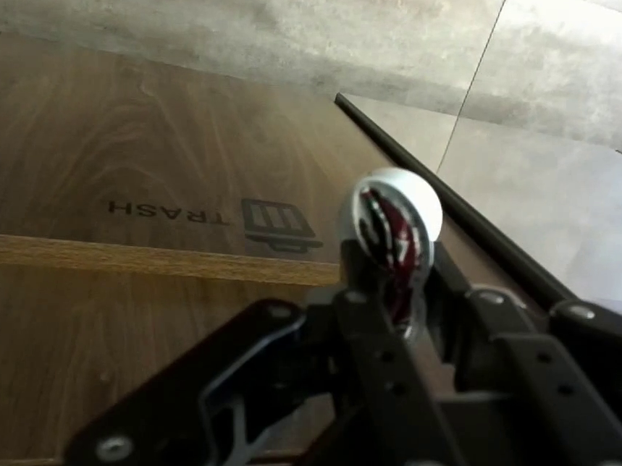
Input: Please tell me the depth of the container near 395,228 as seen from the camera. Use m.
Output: 0.153
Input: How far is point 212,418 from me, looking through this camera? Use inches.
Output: 3.7
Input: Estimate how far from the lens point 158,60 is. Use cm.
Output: 79.8
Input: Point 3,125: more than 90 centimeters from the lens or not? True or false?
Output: False.
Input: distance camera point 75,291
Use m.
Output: 0.294
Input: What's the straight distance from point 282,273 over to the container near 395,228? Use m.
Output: 0.217
